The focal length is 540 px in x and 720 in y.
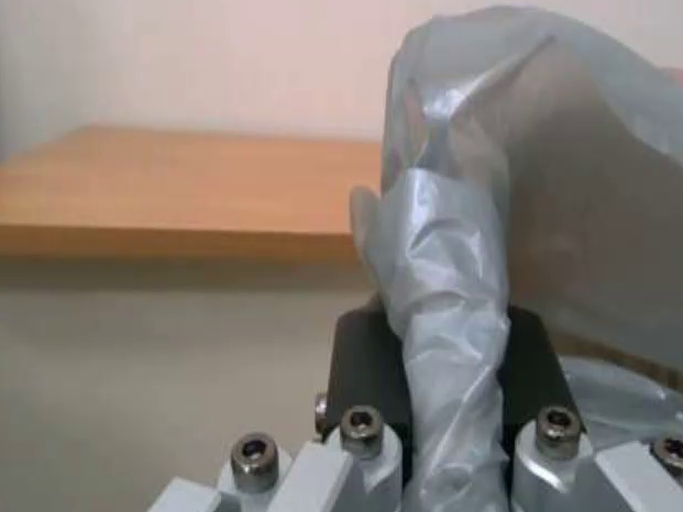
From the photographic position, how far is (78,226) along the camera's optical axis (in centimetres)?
28.1

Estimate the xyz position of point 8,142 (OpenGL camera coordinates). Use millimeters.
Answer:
(-348, 89, -593)

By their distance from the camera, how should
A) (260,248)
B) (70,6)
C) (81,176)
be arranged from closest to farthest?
(260,248), (81,176), (70,6)

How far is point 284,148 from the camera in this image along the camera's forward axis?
0.550 m

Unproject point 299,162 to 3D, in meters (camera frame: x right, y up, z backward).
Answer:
(-0.036, 0.063, -0.489)

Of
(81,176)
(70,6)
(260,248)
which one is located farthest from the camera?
(70,6)

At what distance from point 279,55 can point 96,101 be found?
0.648 ft

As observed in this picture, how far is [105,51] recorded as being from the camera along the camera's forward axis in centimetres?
58.7

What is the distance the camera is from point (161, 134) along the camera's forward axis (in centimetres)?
58.2

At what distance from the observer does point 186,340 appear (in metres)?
0.314

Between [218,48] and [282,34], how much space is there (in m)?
0.070

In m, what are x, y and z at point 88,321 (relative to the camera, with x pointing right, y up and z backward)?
(-0.138, -0.027, -0.305)

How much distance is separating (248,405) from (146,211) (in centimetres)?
10.3

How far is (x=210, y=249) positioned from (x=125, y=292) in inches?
2.17

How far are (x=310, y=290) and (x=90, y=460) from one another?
15.1cm

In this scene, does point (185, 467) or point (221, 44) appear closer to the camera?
point (185, 467)

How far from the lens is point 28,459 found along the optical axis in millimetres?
318

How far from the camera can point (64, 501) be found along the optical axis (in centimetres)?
32.7

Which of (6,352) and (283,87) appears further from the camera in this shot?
(283,87)

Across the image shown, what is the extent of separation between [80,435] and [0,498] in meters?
0.055

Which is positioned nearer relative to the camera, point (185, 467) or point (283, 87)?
point (185, 467)

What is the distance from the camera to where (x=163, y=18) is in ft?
1.930

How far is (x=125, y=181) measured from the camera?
380mm
